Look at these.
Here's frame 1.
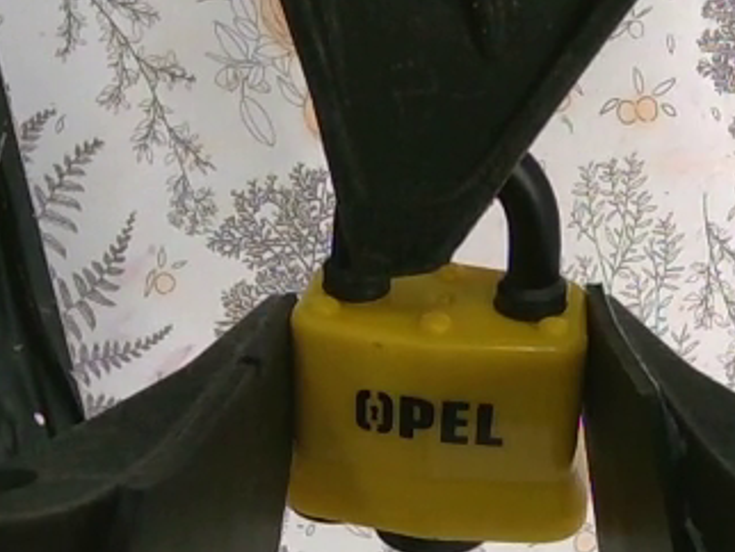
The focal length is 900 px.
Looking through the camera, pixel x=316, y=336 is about 13.0 centimetres away.
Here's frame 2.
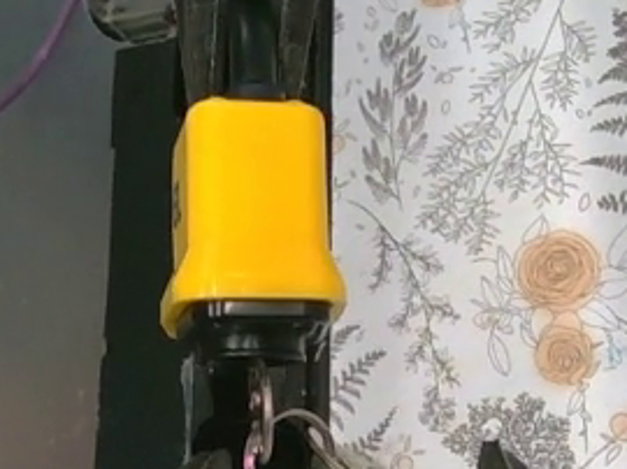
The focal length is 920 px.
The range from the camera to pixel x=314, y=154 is 15.1 centimetres.
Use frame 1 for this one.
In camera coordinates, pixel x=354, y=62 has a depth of 11.0 centimetres.
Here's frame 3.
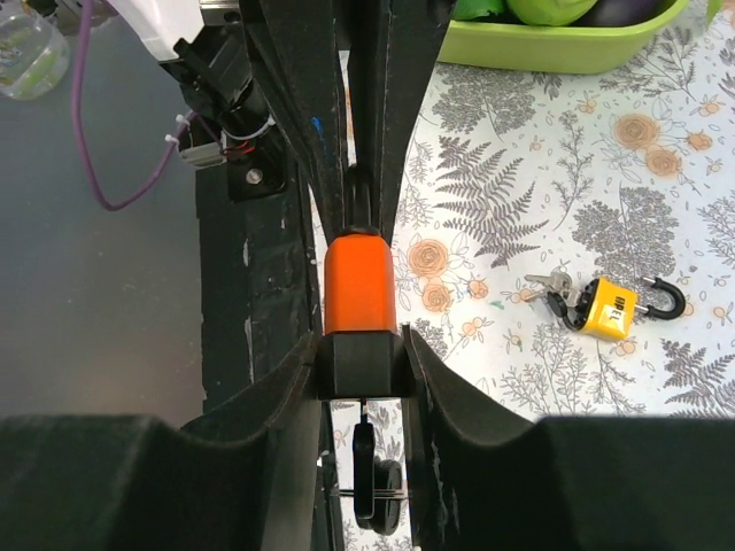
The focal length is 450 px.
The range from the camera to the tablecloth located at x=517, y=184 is 44.7 centimetres.
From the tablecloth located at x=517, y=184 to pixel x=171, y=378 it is 40.6 centimetres.
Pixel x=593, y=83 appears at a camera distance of 46.0 centimetres.
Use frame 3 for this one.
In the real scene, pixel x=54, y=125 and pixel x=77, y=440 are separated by 75.0 centimetres, point to point.
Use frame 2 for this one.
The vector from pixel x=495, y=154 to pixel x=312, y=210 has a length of 32.7 centimetres.
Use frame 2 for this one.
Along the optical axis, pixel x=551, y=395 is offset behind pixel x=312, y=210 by 26.0 centimetres.
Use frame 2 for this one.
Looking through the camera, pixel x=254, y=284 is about 14.2 centimetres away.
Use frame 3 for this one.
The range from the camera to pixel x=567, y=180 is 43.7 centimetres.
